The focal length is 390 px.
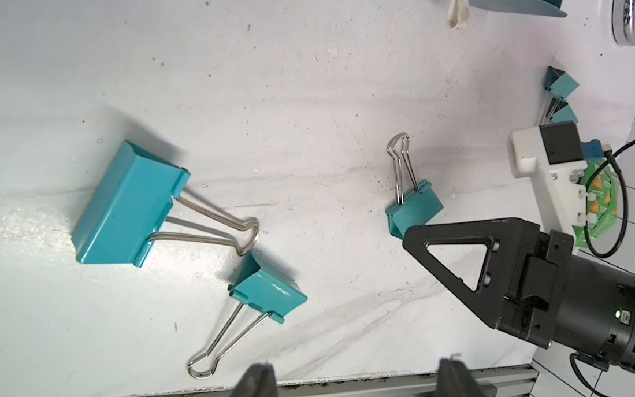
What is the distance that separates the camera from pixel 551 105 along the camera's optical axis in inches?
17.60

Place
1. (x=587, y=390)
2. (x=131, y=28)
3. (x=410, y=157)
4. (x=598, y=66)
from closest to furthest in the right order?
(x=131, y=28) → (x=410, y=157) → (x=598, y=66) → (x=587, y=390)

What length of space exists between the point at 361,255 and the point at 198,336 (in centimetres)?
13.8

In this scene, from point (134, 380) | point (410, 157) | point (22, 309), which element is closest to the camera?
point (22, 309)

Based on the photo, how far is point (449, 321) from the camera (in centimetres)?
47.7

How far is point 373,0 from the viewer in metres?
0.249

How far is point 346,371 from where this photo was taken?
38.1 centimetres

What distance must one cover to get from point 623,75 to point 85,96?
0.719 meters

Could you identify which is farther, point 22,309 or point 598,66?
point 598,66

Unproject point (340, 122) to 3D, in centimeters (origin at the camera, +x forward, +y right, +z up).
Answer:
(27.0, 1.7, 5.1)

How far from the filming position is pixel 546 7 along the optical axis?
25.4cm

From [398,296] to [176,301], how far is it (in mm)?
222

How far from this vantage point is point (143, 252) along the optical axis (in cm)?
20.5

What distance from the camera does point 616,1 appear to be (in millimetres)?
464

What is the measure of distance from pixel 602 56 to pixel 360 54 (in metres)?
0.448

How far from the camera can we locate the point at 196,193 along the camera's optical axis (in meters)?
0.228

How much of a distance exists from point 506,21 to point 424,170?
15.6 centimetres

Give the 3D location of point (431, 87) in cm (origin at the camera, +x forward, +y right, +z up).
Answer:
(31.3, 9.7, 8.7)

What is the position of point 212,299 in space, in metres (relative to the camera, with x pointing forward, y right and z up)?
(0.261, -0.065, -0.059)

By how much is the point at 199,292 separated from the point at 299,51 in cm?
15.2

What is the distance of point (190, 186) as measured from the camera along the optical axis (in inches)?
8.82

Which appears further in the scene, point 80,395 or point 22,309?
point 80,395
